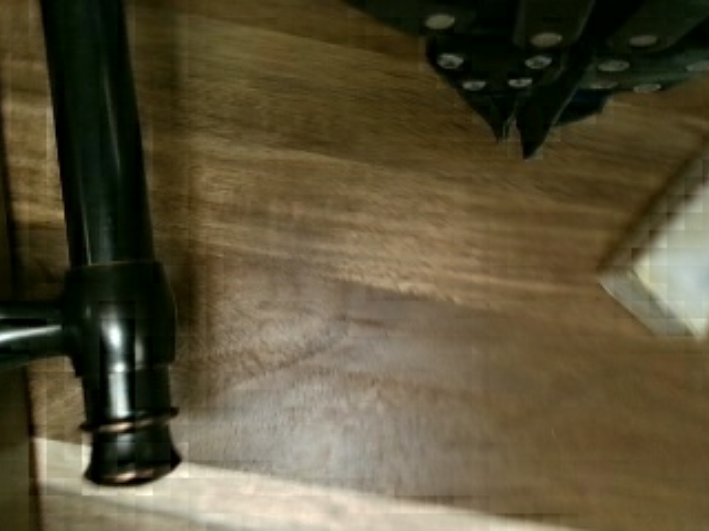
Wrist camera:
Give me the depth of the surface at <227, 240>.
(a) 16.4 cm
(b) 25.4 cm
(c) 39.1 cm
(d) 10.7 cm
(b)

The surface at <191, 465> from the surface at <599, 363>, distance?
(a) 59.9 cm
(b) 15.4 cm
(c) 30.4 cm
(b)

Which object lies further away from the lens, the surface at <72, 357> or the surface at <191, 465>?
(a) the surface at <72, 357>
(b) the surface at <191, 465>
(b)

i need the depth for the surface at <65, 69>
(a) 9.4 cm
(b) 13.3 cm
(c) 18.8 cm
(c)

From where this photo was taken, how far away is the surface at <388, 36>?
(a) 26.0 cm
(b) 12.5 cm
(a)

